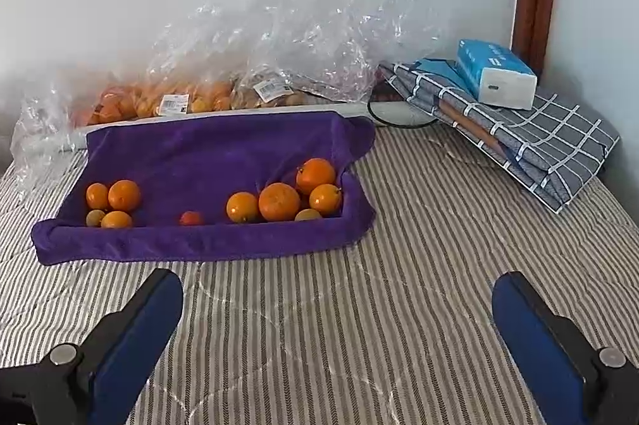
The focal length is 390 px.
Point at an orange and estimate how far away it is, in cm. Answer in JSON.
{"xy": [278, 201], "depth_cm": 37.6}
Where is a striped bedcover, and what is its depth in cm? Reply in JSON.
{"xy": [341, 400], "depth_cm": 25.0}
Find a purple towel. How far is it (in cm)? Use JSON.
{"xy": [190, 164], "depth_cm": 47.6}
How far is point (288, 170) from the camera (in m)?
0.46
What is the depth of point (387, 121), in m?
0.53
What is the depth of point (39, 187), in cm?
45.2
